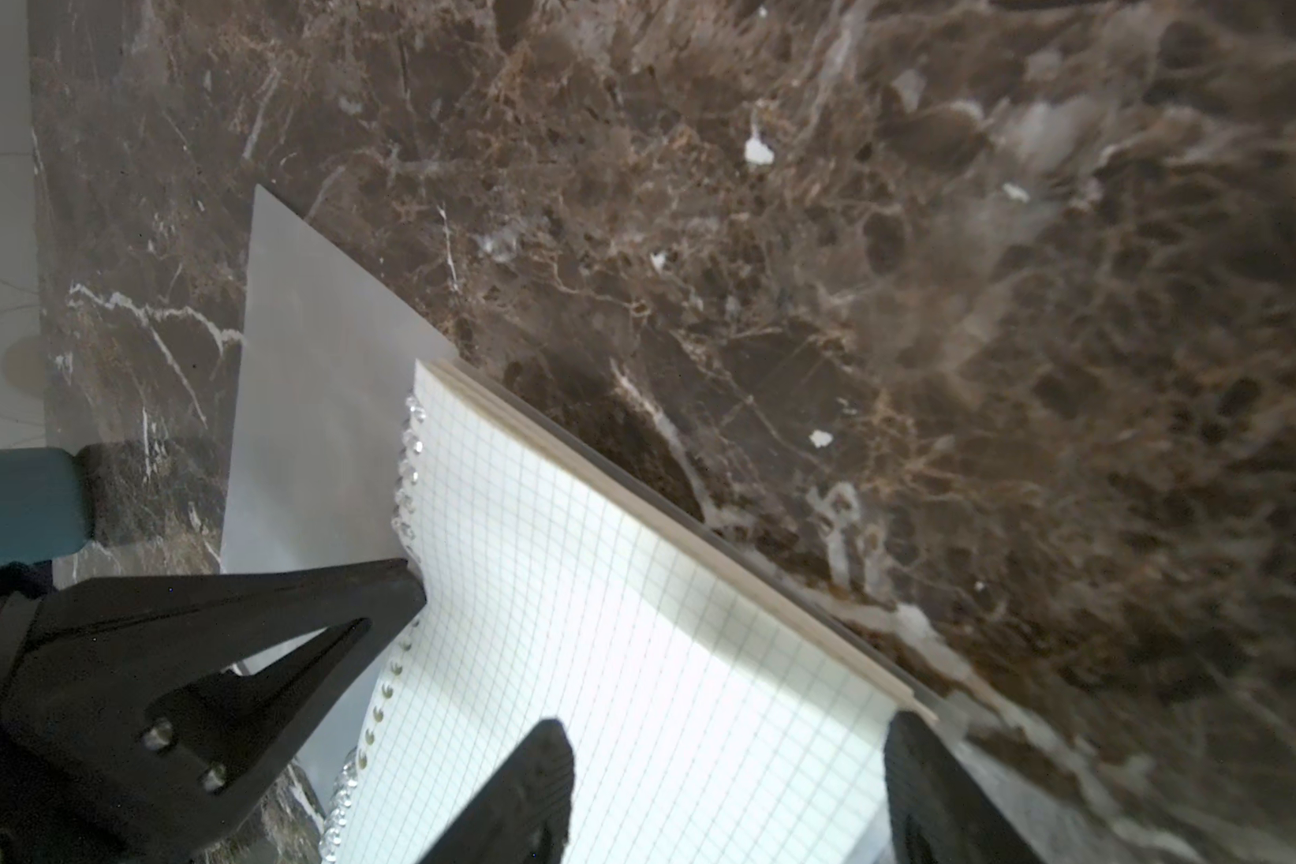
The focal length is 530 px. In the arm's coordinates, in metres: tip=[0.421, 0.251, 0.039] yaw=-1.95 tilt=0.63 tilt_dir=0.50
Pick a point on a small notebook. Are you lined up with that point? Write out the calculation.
Small notebook: at (594, 620)
Going straight down, the gripper lands at: (773, 694)
Gap right in the picture: about -0.049 m
Gap up in the picture: about 0.005 m
Picture right, in the arm's axes = (cos(yaw), sin(yaw)) = (cos(-1.95), sin(-1.95)) = (-0.370, -0.929)
Picture up, in the arm's axes = (-sin(yaw), cos(yaw)) = (0.929, -0.370)
Move = gap right * picture right + gap up * picture up = -0.049 * (-0.370, -0.929) + 0.005 * (0.929, -0.370) = (0.023, 0.044) m
Target = tip + move = (0.421, 0.251) + (0.023, 0.044) = (0.444, 0.295) m
Length of the move = sqrt(0.023^2 + 0.044^2) = 0.050 m
Lined up (within 0.02 m)? 0.050 >= 0.02, so no
